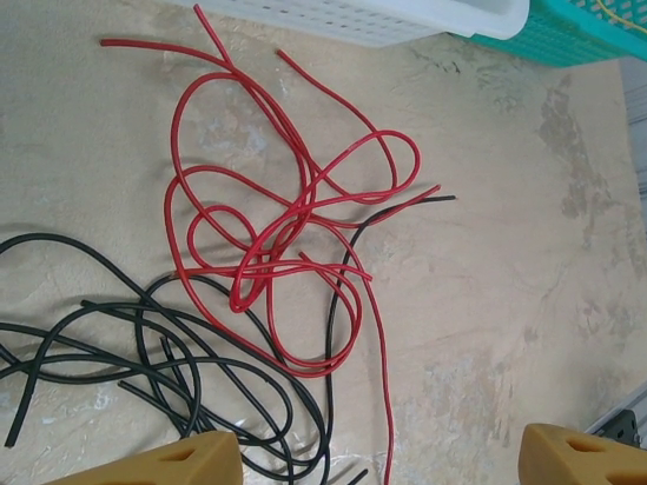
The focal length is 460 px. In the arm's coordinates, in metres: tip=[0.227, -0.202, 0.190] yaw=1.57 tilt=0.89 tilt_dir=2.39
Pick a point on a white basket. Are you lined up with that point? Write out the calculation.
White basket: pixel (365, 22)
Where the gripper would land if lowered vertically: (149, 388)
Offset right in the image: about 0.092 m
Offset up in the image: about 0.214 m
Image right, in the arm's axes = (cos(yaw), sin(yaw)) = (cos(1.57), sin(1.57)) = (0.001, 1.000)
Image up, in the arm's axes = (-sin(yaw), cos(yaw)) = (-1.000, 0.001)
Move = offset right * image right + offset up * image up = 0.092 * (0.001, 1.000) + 0.214 * (-1.000, 0.001) = (-0.214, 0.092) m
Goal = tip + move = (0.227, -0.202) + (-0.214, 0.092) = (0.013, -0.110) m
Length of the move = sqrt((-0.214)^2 + 0.092^2) = 0.233 m
Lined up (within 0.02 m)? 0.233 >= 0.02, so no
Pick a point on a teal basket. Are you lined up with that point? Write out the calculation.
Teal basket: pixel (563, 44)
Where the gripper would land if lowered vertically: (149, 388)
Offset right in the image: about 0.303 m
Offset up in the image: about 0.289 m
Image right, in the arm's axes = (cos(yaw), sin(yaw)) = (cos(1.57), sin(1.57)) = (0.001, 1.000)
Image up, in the arm's axes = (-sin(yaw), cos(yaw)) = (-1.000, 0.001)
Move = offset right * image right + offset up * image up = 0.303 * (0.001, 1.000) + 0.289 * (-1.000, 0.001) = (-0.289, 0.303) m
Goal = tip + move = (0.227, -0.202) + (-0.289, 0.303) = (-0.062, 0.101) m
Length of the move = sqrt((-0.289)^2 + 0.303^2) = 0.419 m
Lined up (within 0.02 m)? 0.419 >= 0.02, so no
